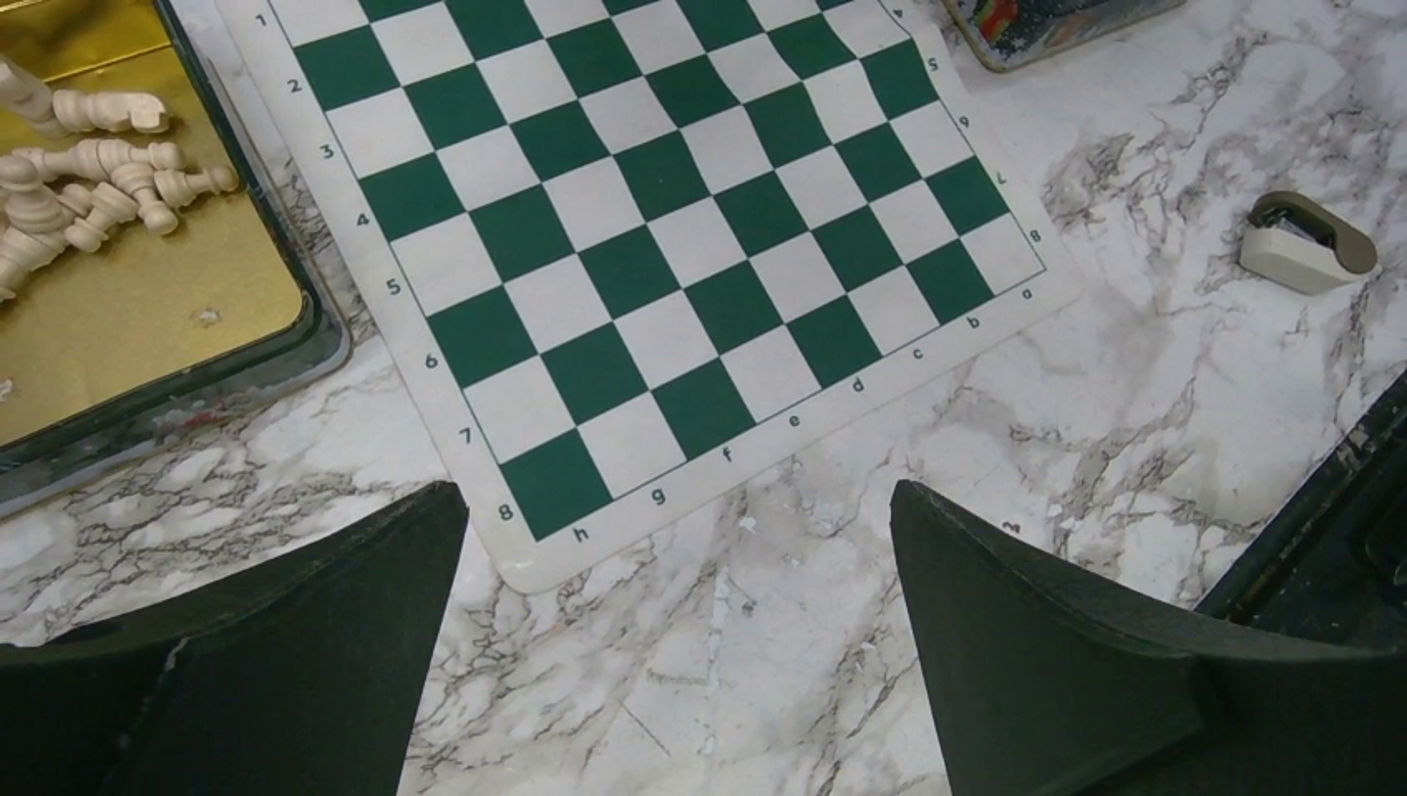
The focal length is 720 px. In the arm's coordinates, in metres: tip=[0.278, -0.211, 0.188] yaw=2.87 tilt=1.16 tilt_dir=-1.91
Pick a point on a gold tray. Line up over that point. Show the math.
Gold tray: at (166, 332)
Where the gripper would land: (623, 558)
Gap right in the picture ≈ -0.193 m
Gap up in the picture ≈ 0.088 m
Picture right, in the arm's axes = (cos(yaw), sin(yaw)) = (cos(2.87), sin(2.87)) = (-0.963, 0.268)
Picture up, in the arm's axes = (-sin(yaw), cos(yaw)) = (-0.268, -0.963)
Move = gap right × picture right + gap up × picture up = -0.193 × (-0.963, 0.268) + 0.088 × (-0.268, -0.963) = (0.162, -0.136) m
Target = tip + move = (0.278, -0.211) + (0.162, -0.136) = (0.440, -0.347) m
Distance to move = √(0.162² + (-0.136)²) = 0.212 m
Lined up before moving (within 0.02 m)? 0.212 ≥ 0.02, so no
